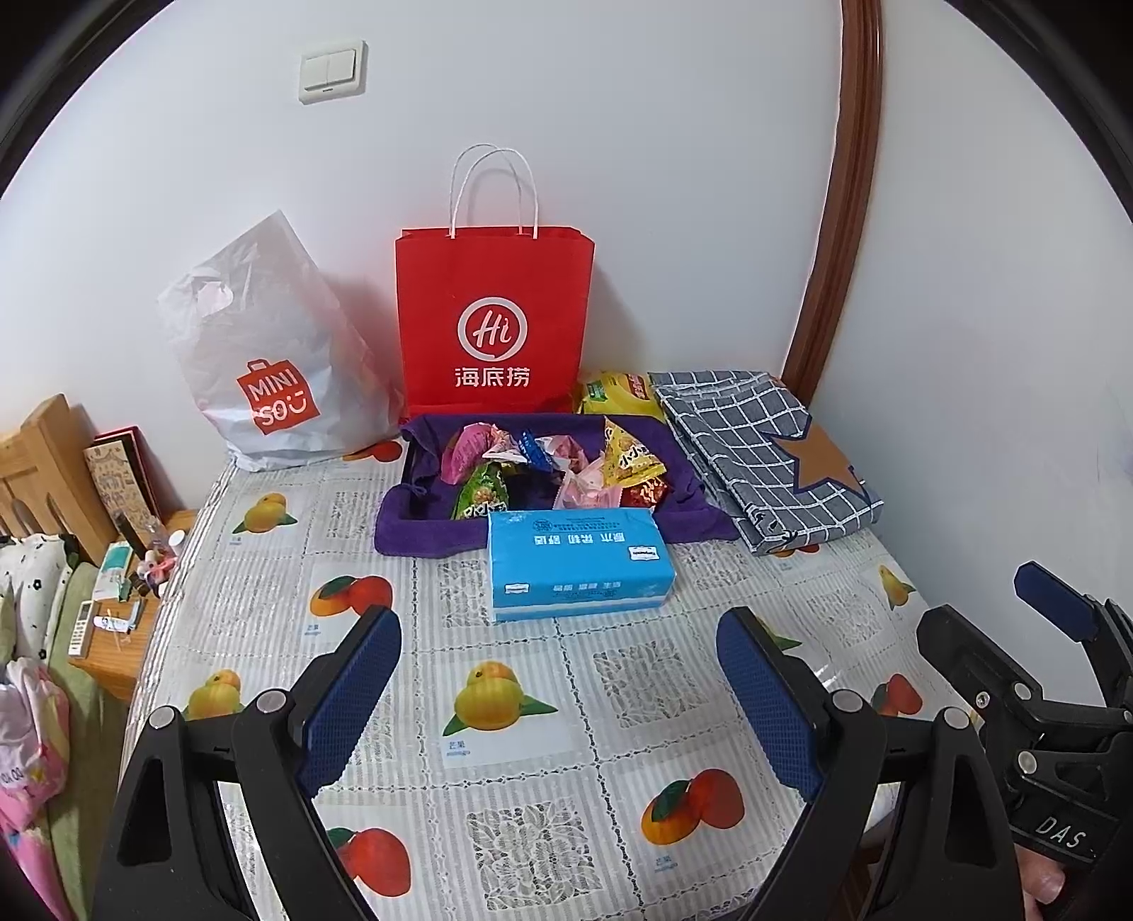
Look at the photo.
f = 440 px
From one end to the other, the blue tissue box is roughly 0.154 m.
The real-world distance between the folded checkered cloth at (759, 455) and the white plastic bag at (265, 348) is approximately 0.652 m.
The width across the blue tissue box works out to 0.093 m.
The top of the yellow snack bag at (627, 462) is 0.076 m above the table.
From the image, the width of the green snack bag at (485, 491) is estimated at 0.048 m.
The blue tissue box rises 0.061 m from the table.
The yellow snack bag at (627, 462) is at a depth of 0.469 m.
